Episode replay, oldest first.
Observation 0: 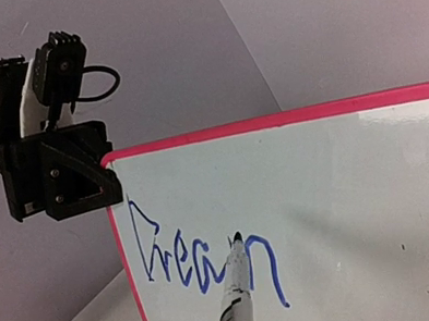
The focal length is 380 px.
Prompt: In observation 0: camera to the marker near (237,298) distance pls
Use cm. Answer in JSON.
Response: {"estimate_cm": 11.4}

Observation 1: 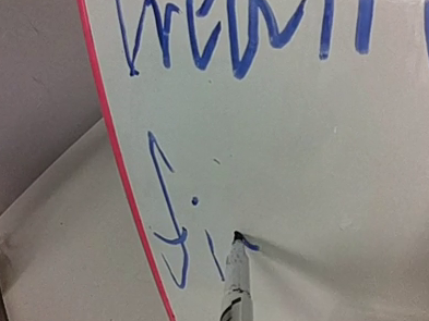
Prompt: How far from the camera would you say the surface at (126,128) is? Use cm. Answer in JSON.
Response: {"estimate_cm": 16.9}

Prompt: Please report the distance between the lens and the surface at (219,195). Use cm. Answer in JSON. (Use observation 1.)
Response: {"estimate_cm": 14.5}

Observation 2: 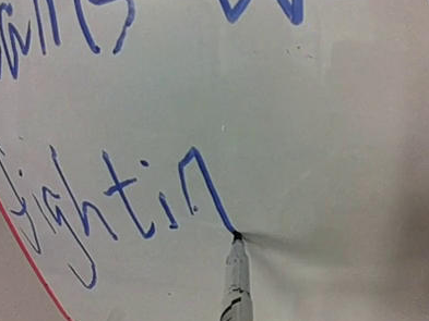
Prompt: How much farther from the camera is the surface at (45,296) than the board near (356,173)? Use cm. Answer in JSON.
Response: {"estimate_cm": 23.6}

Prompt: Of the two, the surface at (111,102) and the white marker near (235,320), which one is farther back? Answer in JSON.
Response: {"estimate": "surface at (111,102)"}

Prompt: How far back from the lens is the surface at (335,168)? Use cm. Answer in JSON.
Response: {"estimate_cm": 11.6}

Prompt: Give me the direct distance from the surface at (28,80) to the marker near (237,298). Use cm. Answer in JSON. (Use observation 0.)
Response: {"estimate_cm": 24.7}

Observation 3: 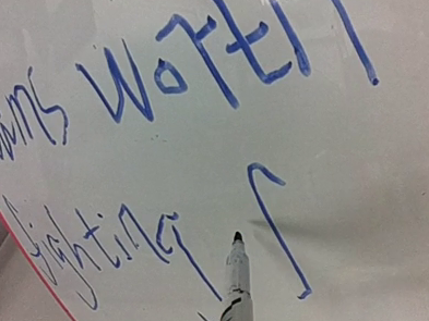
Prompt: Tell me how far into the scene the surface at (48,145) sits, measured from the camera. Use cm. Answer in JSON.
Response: {"estimate_cm": 20.2}

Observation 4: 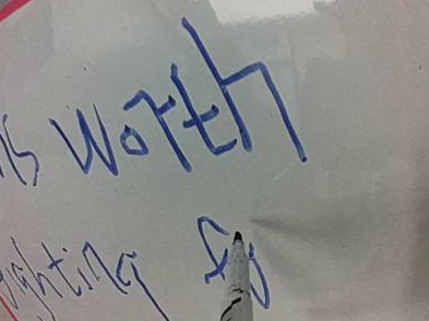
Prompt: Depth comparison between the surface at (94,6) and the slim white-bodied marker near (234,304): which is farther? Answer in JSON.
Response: {"estimate": "surface at (94,6)"}

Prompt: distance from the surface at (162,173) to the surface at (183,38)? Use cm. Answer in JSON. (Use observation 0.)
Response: {"estimate_cm": 61.2}

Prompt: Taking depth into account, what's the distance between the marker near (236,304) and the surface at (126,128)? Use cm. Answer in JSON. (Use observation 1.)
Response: {"estimate_cm": 9.5}

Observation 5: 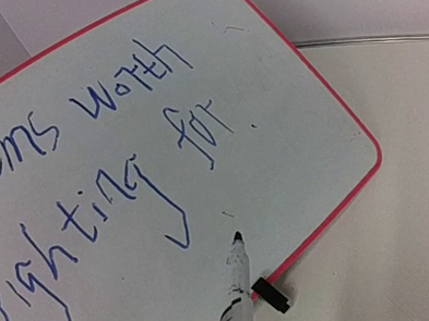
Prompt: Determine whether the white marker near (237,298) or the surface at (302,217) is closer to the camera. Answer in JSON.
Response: {"estimate": "white marker near (237,298)"}

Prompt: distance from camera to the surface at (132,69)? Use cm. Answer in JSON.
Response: {"estimate_cm": 34.9}

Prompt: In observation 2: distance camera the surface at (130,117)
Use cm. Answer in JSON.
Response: {"estimate_cm": 14.4}

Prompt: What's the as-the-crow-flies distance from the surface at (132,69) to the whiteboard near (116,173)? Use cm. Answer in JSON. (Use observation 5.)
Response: {"estimate_cm": 10.5}

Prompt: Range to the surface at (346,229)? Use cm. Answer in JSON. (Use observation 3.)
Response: {"estimate_cm": 13.7}

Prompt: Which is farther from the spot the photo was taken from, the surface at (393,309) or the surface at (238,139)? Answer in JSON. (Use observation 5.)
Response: {"estimate": "surface at (238,139)"}

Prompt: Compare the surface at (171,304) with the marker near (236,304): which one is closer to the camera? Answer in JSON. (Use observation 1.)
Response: {"estimate": "marker near (236,304)"}

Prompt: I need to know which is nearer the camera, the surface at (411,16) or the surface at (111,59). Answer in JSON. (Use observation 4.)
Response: {"estimate": "surface at (411,16)"}

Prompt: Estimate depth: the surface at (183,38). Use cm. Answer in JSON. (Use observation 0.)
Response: {"estimate_cm": 76.9}

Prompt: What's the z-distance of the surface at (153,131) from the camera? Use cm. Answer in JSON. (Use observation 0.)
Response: {"estimate_cm": 74.8}

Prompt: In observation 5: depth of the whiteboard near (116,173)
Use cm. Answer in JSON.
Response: {"estimate_cm": 31.4}

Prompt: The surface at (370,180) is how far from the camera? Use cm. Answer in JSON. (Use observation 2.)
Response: {"estimate_cm": 11.3}

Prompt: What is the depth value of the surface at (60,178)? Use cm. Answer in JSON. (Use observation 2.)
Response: {"estimate_cm": 18.4}

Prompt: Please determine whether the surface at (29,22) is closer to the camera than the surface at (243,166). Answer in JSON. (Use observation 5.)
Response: {"estimate": false}

